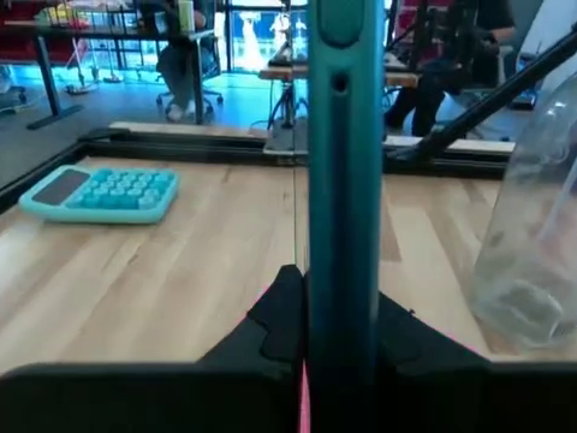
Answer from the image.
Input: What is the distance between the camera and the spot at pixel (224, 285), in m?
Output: Somewhere near 0.346 meters.
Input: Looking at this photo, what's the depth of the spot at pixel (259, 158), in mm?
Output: 585 millimeters.
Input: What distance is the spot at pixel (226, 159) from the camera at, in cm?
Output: 59.0 centimeters, roughly.
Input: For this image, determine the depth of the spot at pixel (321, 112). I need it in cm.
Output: Roughly 5.8 centimeters from the viewpoint.
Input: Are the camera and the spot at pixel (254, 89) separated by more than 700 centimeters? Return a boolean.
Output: False
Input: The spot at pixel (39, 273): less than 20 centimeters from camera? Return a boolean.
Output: False
